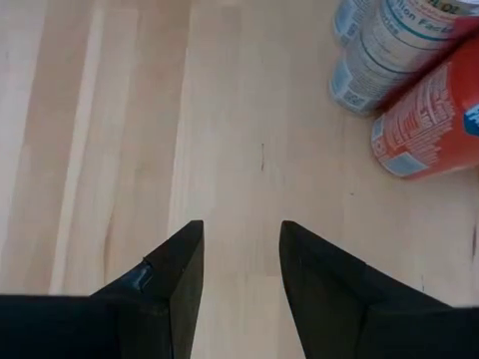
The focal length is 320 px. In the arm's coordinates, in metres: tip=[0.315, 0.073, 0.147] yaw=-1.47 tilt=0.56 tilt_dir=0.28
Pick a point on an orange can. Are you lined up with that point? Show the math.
Orange can: at (450, 110)
Where the gripper would land: (238, 244)
Gap right in the picture: about 0.114 m
Gap up in the picture: about 0.068 m
Picture right, in the arm's axes = (cos(yaw), sin(yaw)) = (cos(-1.47), sin(-1.47)) = (0.101, -0.995)
Picture up, in the arm's axes = (-sin(yaw), cos(yaw)) = (0.995, 0.101)
Move = gap right * picture right + gap up * picture up = 0.114 * (0.101, -0.995) + 0.068 * (0.995, 0.101) = (0.079, -0.107) m
Goal = tip + move = (0.315, 0.073) + (0.079, -0.107) = (0.394, -0.034) m
Distance to move = sqrt(0.079^2 + (-0.107)^2) = 0.133 m
Lined up (within 0.02 m)? 0.133 >= 0.02, so no
